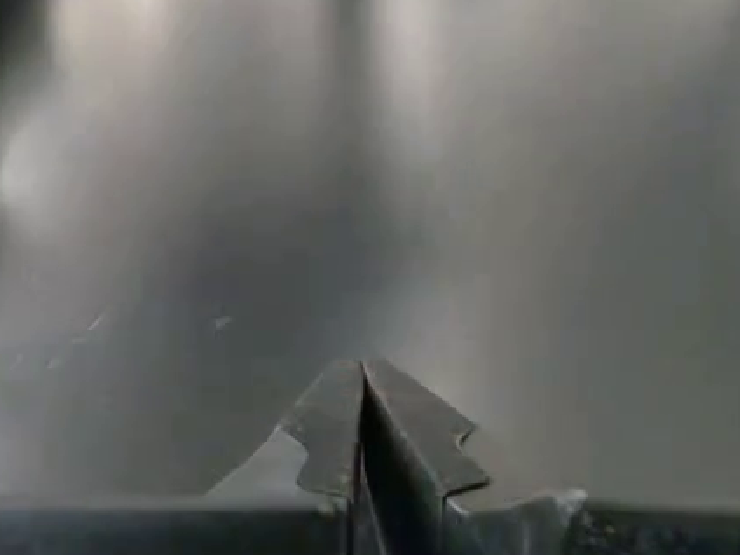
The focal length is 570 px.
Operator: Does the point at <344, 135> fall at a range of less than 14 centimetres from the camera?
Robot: No
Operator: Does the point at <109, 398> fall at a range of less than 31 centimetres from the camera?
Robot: Yes
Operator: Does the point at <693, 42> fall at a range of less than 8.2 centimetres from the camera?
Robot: No
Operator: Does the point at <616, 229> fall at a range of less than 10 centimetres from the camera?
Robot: No
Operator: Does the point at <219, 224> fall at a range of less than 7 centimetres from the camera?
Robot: No
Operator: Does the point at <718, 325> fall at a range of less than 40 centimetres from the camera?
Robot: Yes
